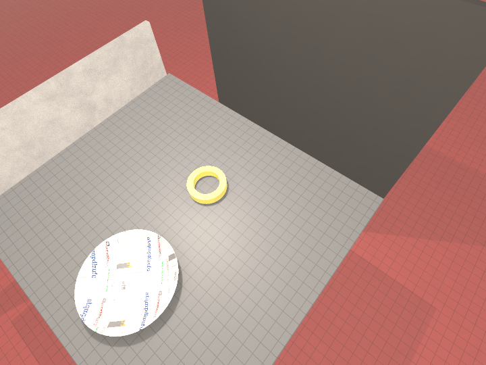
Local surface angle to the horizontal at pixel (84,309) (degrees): 41°
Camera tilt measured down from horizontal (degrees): 59°
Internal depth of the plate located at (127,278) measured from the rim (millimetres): 26 millimeters
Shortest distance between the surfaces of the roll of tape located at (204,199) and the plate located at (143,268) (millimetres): 136 millimeters
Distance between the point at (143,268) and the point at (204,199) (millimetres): 234 millimeters
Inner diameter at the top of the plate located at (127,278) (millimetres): 241 millimeters
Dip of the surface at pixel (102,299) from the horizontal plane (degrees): 0°
